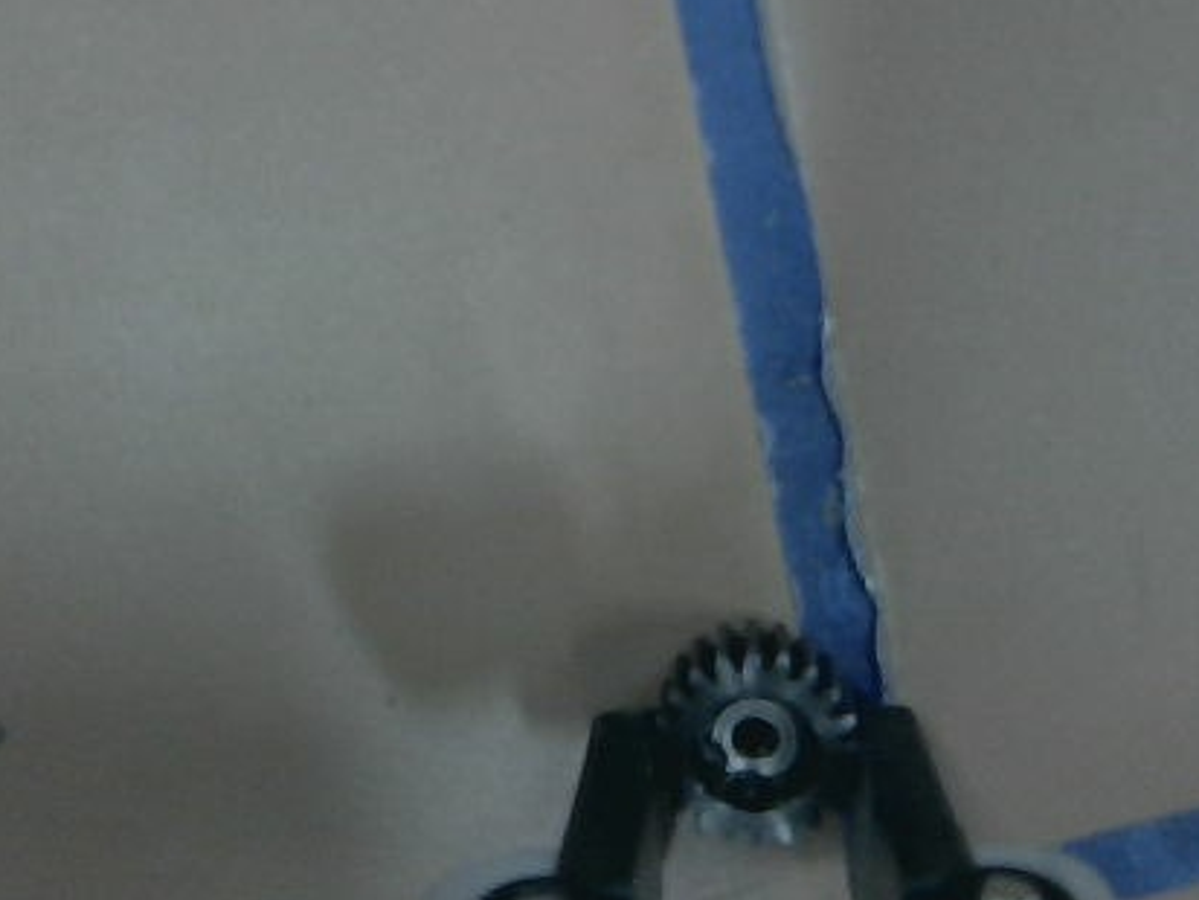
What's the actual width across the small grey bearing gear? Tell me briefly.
The width of the small grey bearing gear is 0.020 metres.
